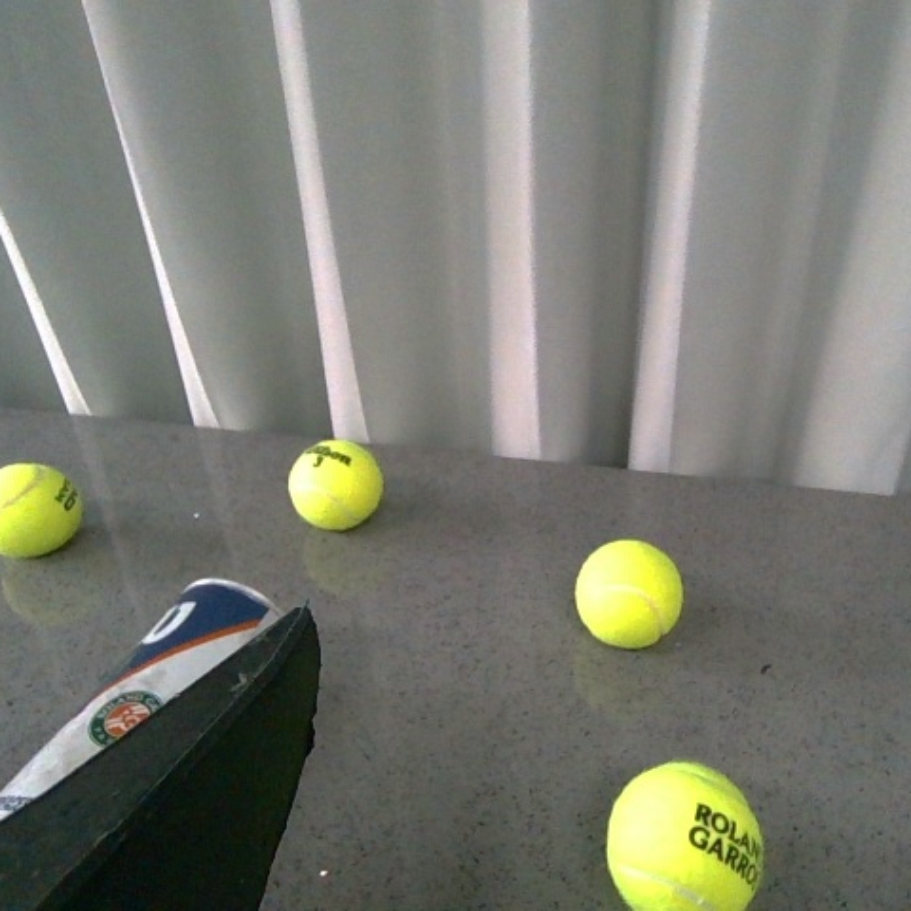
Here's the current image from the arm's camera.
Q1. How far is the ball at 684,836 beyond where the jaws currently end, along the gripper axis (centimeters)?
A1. Around 11.1 cm.

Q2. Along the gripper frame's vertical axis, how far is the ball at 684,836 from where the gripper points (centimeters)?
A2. Down: 21.1 cm.

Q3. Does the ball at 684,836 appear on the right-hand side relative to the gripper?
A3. Yes.

